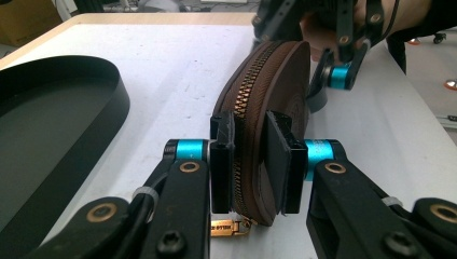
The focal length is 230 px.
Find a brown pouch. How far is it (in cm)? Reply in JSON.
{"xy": [265, 87], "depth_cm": 10.5}
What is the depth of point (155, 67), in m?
0.292
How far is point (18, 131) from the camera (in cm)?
22.0
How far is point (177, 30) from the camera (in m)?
0.370
